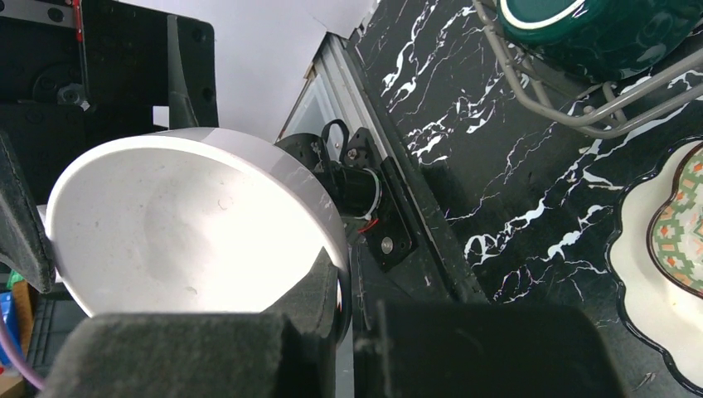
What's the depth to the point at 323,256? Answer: 4.8 in.
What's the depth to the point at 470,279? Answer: 13.3 in.
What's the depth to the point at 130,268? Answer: 6.0 in.
